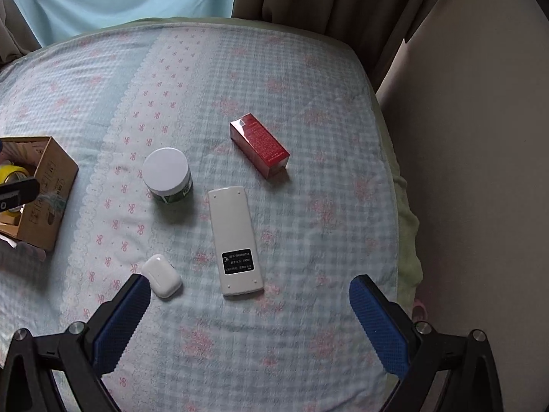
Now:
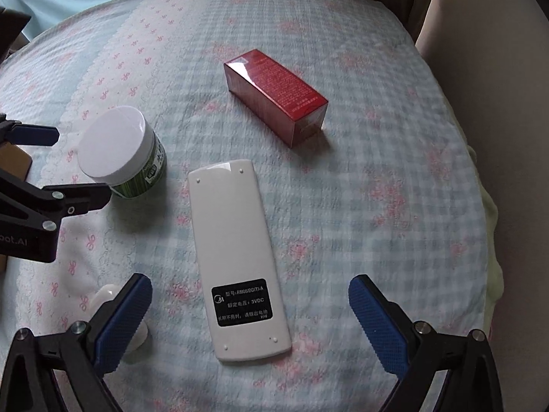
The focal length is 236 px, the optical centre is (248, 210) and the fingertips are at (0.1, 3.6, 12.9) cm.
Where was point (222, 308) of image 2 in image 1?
[227, 264]
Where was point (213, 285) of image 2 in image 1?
[223, 252]
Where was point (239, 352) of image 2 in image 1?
[235, 289]
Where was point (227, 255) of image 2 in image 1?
[230, 236]
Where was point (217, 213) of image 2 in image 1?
[225, 214]
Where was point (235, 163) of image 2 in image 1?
[235, 188]
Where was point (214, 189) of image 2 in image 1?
[224, 202]
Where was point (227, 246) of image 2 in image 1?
[230, 232]
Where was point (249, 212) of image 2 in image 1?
[243, 215]
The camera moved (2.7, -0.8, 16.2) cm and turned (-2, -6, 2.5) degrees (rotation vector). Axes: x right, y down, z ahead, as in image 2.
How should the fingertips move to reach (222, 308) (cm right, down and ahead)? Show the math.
In image 1: (227, 264)
Lens distortion: too large to triangulate
Depth by eye ≈ 15.9 cm
Right of the camera ≈ -1.9 cm
Down from the camera ≈ 7.0 cm
Offset = (right, down, depth) − fingertips = (-1.9, 7.0, 15.9) − (0.1, 3.6, 12.9) = (-2.0, 3.4, 3.0) cm
Is that point where the fingertips would close? no
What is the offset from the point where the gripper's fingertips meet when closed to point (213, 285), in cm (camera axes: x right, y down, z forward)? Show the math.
In image 1: (223, 252)
Lens distortion: too large to triangulate
Depth by eye ≈ 16.5 cm
Right of the camera ≈ -2.6 cm
Down from the camera ≈ 5.5 cm
Offset = (right, down, depth) − fingertips = (-2.6, 5.5, 16.5) − (0.1, 3.6, 12.9) = (-2.7, 1.9, 3.6) cm
Is that point where the fingertips would close? no
